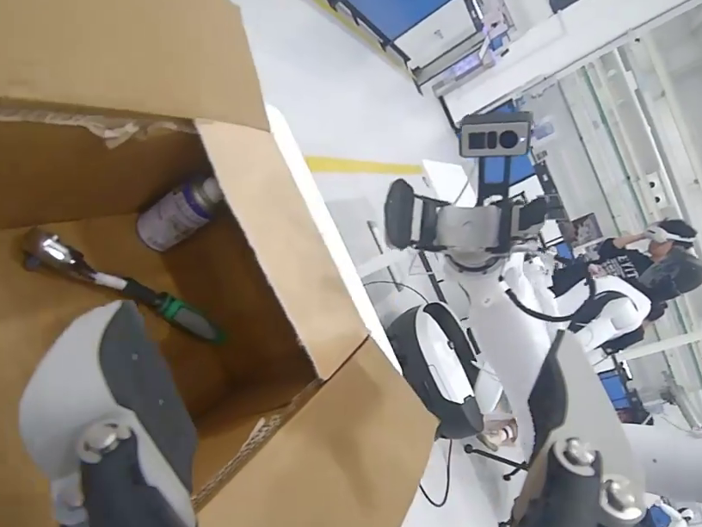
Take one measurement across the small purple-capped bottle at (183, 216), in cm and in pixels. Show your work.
Real size: about 4.3 cm
Opposite edges: (166, 194), (195, 231)
Size in pixels = sqrt((195 - 166)^2 + (231 - 194)^2) = 47 px
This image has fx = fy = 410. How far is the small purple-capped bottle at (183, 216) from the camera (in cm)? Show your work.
Distance = focal length * real size / size in pixels = 410 * 4.3 / 47 = 37.5 cm
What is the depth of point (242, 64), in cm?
37.2
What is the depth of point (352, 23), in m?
3.911
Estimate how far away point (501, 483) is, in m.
3.047
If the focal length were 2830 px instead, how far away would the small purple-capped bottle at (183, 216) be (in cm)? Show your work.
Distance = focal length * real size / size in pixels = 2830 * 4.3 / 47 = 258.9 cm
